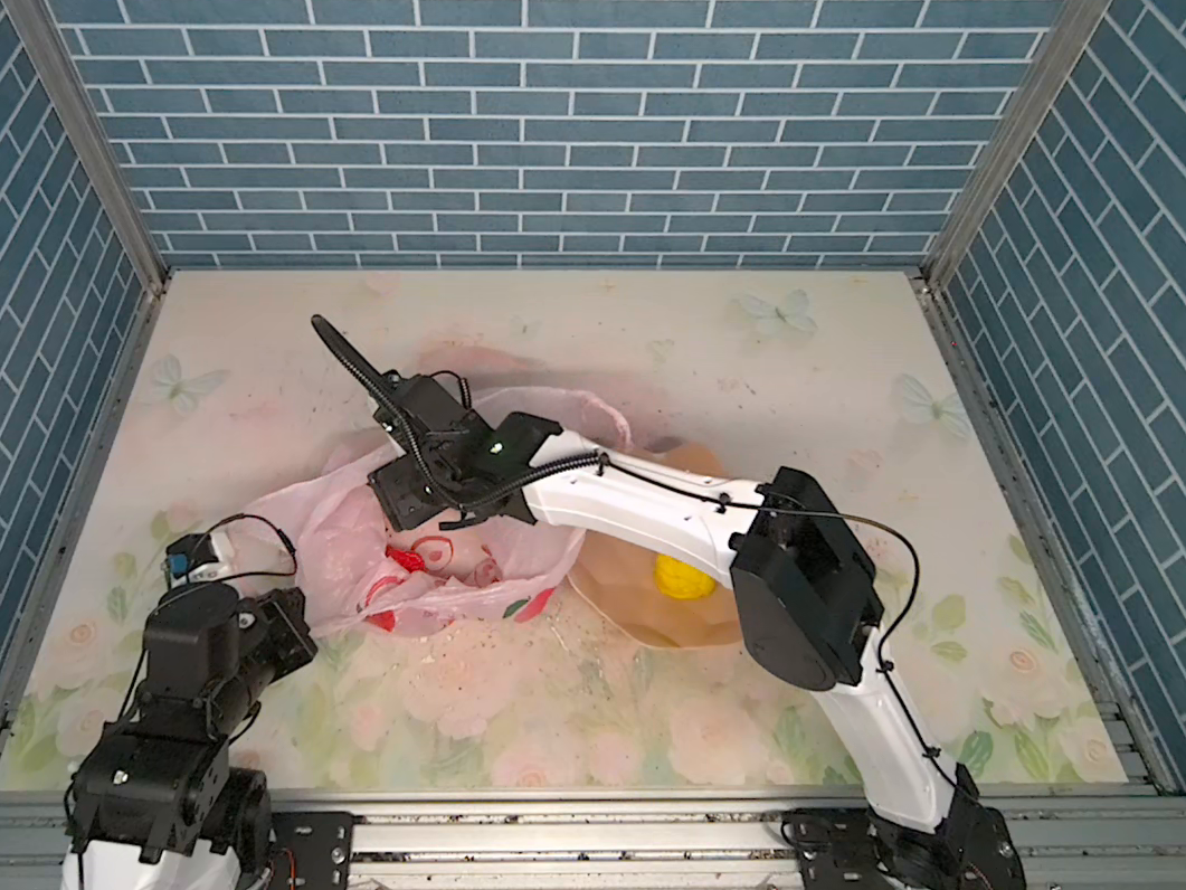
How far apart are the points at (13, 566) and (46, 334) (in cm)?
27.0
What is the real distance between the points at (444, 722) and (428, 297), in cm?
59.8
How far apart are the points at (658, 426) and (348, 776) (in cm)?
53.6
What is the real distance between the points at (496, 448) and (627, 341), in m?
0.530
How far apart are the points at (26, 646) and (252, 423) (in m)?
0.348
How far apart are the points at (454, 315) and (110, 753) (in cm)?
72.8
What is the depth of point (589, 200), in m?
1.172
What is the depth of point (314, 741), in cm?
82.1
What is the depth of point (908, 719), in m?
0.604
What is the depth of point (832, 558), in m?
0.556
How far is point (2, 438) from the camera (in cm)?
90.4
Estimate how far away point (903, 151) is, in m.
1.120
